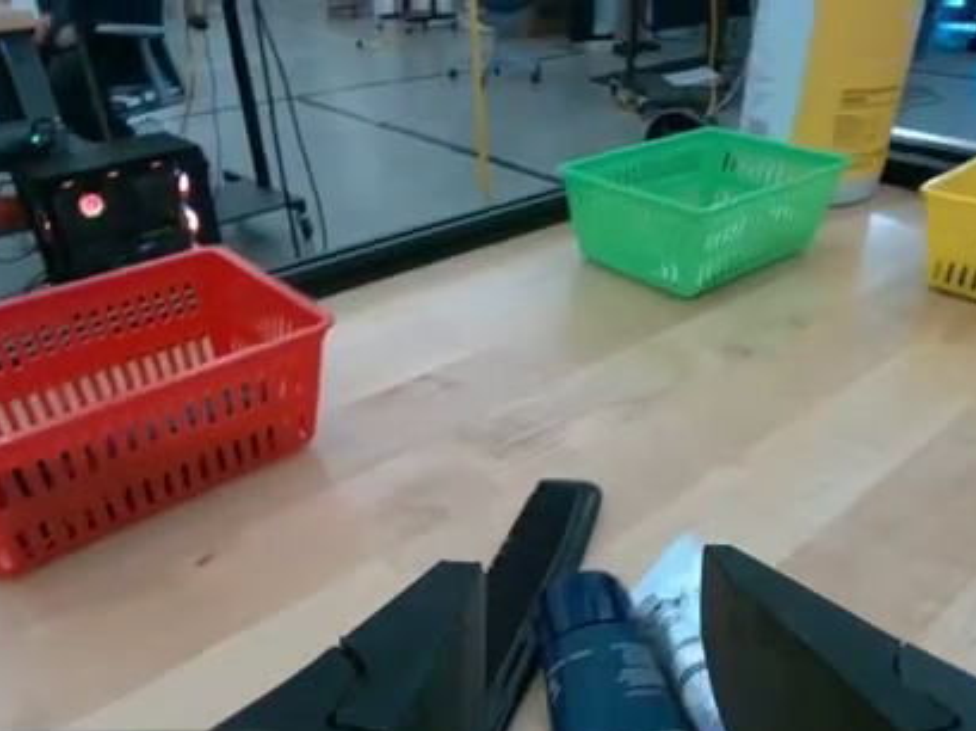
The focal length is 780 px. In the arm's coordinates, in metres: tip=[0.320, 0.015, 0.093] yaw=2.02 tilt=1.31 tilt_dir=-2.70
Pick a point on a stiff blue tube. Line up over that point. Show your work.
Stiff blue tube: pixel (607, 715)
Spot straight below the gripper: below the picture
Offset right in the picture ≈ 0.016 m
Offset up in the picture ≈ 0.039 m
Picture right, in the arm's axes = (cos(yaw), sin(yaw)) = (cos(2.02), sin(2.02)) = (-0.434, 0.901)
Picture up, in the arm's axes = (-sin(yaw), cos(yaw)) = (-0.901, -0.434)
Move = offset right · picture right + offset up · picture up = 0.016 · (-0.434, 0.901) + 0.039 · (-0.901, -0.434) = (-0.042, -0.003) m
Target = tip + move = (0.320, 0.015) + (-0.042, -0.003) = (0.278, 0.012) m
Distance to move = √((-0.042)² + (-0.003)²) = 0.042 m
Lined up before the move (within 0.02 m)? 0.042 ≥ 0.02, so no
